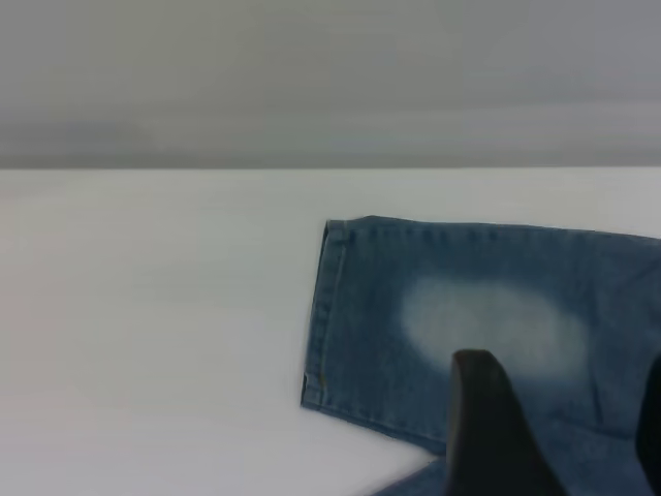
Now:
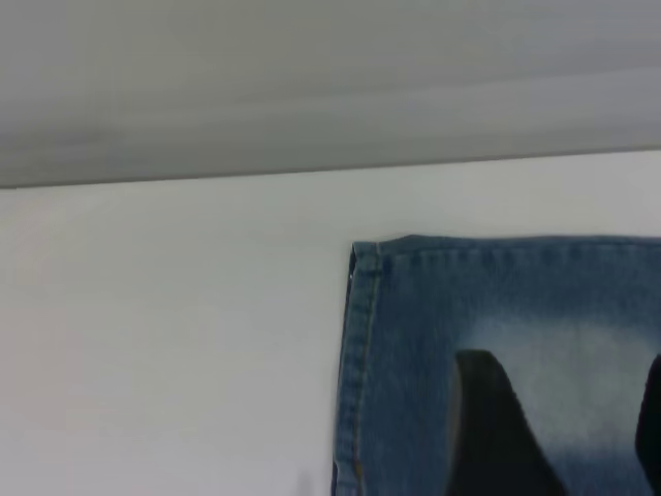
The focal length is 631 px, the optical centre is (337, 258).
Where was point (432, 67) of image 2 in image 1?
[391, 93]
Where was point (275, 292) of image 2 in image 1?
[264, 254]
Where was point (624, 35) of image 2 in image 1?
[534, 77]
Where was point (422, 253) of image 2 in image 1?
[379, 229]
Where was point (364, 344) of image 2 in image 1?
[330, 293]
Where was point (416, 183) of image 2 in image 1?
[377, 180]
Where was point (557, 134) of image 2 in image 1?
[489, 154]
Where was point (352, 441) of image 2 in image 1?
[318, 360]
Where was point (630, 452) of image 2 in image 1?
on the gripper
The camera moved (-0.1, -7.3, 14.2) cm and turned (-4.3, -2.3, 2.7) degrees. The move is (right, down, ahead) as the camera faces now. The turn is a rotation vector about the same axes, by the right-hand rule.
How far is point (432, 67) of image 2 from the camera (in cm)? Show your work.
Same point in image 1: (391, 93)
Lens distortion: small
Without the rotation = (391, 93) rotated by (4.3, 2.3, -2.7) degrees = (409, 37)
Disparity in y = 37 - 67 = -30 px
Pixels from centre = 37 - 258 = -221 px
Depth = (focal length * move down - pixels from centre * move ahead) / disparity = (631 * (-7.3) - (-221) * 14.2) / (-30) = (-4606.3 - (-3138.2)) / (-30) = -1468.1 / (-30) = 48.9 cm
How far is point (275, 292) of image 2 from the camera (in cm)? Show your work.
Same point in image 1: (264, 254)
Lens distortion: small
Without the rotation = (264, 254) rotated by (4.3, 2.3, -2.7) degrees = (288, 209)
Disparity in y = 209 - 292 = -83 px
Pixels from centre = 209 - 258 = -49 px
Depth = (focal length * move down - pixels from centre * move ahead) / disparity = (631 * (-7.3) - (-49) * 14.2) / (-83) = (-4606.3 - (-695.8)) / (-83) = -3910.5 / (-83) = 47.1 cm
